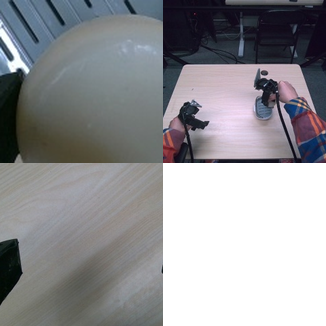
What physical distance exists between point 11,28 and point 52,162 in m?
0.096

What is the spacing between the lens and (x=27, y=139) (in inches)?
3.25

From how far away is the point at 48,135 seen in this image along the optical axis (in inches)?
3.15

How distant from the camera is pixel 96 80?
7.4cm

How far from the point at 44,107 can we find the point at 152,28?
35 millimetres

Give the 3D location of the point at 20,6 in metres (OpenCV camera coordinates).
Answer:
(-0.032, -0.040, 0.154)

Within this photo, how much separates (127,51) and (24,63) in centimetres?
10.0

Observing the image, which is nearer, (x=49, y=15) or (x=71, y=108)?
(x=71, y=108)

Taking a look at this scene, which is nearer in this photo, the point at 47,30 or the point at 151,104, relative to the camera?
the point at 151,104

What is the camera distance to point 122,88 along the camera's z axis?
7.4 centimetres

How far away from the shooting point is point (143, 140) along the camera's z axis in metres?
0.078

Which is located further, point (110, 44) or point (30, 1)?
point (30, 1)

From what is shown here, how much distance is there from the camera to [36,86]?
0.079 metres

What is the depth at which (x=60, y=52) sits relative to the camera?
3.03 inches

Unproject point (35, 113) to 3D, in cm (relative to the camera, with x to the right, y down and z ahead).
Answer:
(-1.2, 0.8, 7.9)

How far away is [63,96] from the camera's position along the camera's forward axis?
7.6 cm

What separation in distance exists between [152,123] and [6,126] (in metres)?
0.040

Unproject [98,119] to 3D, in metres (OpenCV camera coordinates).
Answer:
(0.004, 0.010, 0.077)

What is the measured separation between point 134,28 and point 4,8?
3.92 inches

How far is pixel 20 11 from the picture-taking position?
155 millimetres
